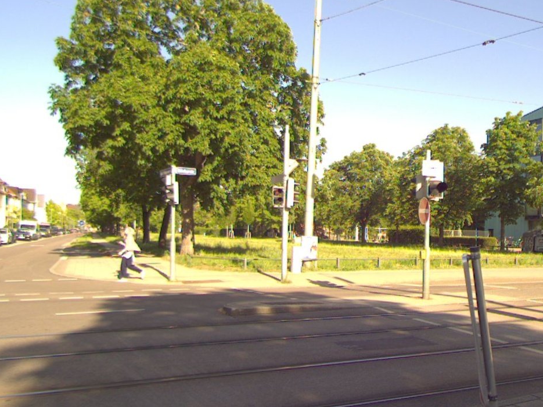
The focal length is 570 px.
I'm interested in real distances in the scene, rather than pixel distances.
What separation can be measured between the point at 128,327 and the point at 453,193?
134 ft

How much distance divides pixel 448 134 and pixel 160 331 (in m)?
44.7

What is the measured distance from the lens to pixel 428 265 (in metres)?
23.8

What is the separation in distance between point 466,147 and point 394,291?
38684 mm

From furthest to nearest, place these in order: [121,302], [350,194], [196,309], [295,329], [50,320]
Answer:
1. [350,194]
2. [121,302]
3. [196,309]
4. [50,320]
5. [295,329]

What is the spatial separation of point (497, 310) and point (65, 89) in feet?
66.4

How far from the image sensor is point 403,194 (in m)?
49.5

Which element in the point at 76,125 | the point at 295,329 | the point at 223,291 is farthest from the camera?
the point at 76,125

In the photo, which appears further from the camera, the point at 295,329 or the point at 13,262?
the point at 13,262

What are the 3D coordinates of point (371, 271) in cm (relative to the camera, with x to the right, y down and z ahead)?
(373, 244, 2096)

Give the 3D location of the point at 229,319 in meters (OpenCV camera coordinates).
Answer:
(-0.66, 1.79, 9.37)

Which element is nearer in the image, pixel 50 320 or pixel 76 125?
pixel 50 320

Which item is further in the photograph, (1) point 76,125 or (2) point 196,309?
(1) point 76,125

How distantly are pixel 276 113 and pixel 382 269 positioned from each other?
306 inches

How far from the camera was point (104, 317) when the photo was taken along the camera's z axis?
959 centimetres

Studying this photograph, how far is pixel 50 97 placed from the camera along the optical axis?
80.7 feet

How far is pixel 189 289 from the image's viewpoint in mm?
15189

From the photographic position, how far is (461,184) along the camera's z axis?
47.6 m

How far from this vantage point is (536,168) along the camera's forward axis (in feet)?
118

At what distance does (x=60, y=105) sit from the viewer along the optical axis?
24.9 m

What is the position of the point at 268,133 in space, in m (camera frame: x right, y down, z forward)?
(-0.07, -2.85, 24.90)

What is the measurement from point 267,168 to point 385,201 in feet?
121

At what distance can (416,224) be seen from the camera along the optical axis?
213 feet
